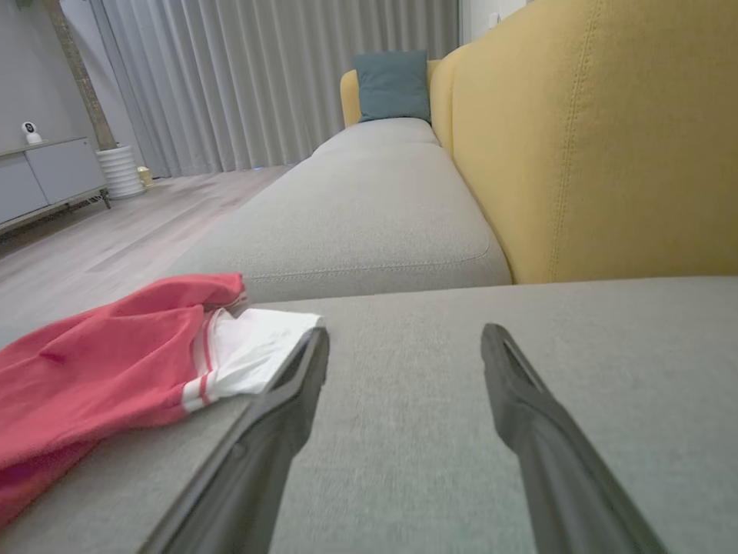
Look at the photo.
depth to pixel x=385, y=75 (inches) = 97.7
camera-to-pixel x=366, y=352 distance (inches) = 11.0
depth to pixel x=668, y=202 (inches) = 15.9
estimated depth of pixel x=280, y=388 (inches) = 3.4
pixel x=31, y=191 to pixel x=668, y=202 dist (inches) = 116.7
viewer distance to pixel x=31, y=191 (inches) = 90.0
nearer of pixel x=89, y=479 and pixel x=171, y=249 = pixel x=89, y=479
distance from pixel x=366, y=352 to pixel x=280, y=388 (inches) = 7.7
